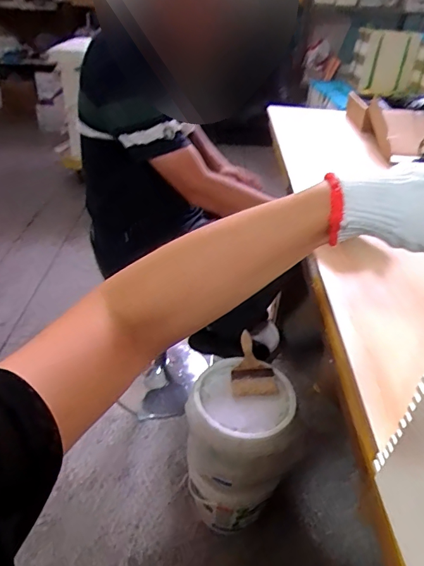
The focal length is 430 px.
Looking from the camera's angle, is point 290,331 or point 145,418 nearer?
point 145,418

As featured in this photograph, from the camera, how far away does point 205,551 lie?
118.9cm

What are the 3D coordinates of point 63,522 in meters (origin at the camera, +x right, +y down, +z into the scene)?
(-0.417, 0.673, 1.220)

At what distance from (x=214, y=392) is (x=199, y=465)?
0.177 meters

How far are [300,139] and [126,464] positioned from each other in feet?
4.687

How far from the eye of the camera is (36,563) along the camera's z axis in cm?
114.2

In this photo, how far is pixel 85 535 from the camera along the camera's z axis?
1.199 meters

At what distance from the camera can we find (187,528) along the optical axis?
1232mm

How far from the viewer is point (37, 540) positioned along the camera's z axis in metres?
1.177

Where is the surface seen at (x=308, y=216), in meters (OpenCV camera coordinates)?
(0.071, -0.049, 0.320)

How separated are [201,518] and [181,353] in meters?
0.639

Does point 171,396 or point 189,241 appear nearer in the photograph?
point 189,241

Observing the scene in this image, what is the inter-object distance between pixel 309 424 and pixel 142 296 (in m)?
1.406

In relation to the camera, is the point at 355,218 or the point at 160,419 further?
the point at 160,419

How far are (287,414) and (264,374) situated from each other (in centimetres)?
11.2

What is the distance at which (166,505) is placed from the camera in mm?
1284

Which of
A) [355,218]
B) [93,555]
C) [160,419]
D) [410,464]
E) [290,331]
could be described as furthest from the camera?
[290,331]

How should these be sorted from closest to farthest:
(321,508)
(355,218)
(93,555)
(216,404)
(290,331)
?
1. (355,218)
2. (216,404)
3. (93,555)
4. (321,508)
5. (290,331)

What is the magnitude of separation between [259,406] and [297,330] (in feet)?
2.570

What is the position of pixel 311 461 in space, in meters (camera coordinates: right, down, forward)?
(0.329, 0.587, 1.431)

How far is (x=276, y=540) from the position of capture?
121.1 cm

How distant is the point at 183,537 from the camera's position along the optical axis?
3.978 feet

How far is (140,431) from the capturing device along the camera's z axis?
1471 millimetres
